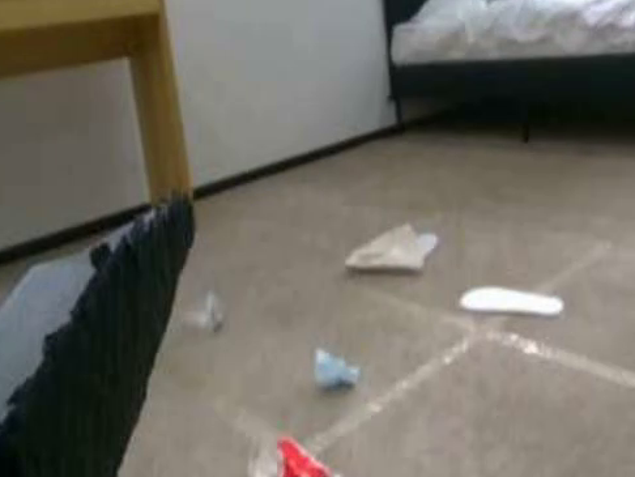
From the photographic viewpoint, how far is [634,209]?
2007 millimetres

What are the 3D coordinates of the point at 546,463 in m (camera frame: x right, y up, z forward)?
(0.387, -0.284, 1.035)

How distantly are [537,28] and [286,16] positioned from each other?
4.322 ft

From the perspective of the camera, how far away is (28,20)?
7.672 feet

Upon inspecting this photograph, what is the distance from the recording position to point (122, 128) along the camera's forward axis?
3015 millimetres

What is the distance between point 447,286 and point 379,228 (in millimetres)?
592

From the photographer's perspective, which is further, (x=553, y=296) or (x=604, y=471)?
(x=553, y=296)

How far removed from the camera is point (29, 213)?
2805mm

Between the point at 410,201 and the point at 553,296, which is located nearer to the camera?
the point at 553,296

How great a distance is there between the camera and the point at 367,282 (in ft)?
6.192

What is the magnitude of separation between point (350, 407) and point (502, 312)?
465 mm

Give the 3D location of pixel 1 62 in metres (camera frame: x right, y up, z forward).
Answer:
(-1.195, 0.513, 2.618)

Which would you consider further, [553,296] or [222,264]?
[222,264]

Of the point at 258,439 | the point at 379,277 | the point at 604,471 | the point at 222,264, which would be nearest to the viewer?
the point at 604,471

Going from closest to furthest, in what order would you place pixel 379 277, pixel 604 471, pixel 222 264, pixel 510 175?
pixel 604 471 → pixel 379 277 → pixel 222 264 → pixel 510 175

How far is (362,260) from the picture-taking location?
195.0 cm

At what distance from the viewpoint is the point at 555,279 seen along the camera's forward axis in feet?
5.429

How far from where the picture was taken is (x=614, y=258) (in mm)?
1698

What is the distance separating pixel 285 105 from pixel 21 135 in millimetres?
1259

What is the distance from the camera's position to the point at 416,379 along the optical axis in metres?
1.359

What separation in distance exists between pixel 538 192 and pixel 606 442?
4.680 ft

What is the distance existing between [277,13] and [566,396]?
2.584 m

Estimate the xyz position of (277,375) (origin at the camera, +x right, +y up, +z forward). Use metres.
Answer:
(-0.083, -0.234, 1.493)
